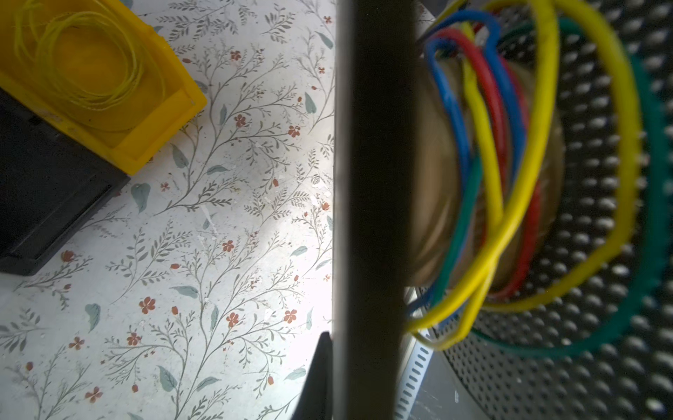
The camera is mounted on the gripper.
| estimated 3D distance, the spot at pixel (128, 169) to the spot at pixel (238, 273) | 163 mm |
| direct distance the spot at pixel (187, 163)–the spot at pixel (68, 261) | 155 mm |
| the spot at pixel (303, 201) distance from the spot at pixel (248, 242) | 93 mm |
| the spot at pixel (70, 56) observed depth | 263 mm |
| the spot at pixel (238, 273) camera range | 312 mm |
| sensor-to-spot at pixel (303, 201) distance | 350 mm |
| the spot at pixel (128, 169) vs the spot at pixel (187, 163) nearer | the spot at pixel (128, 169) |
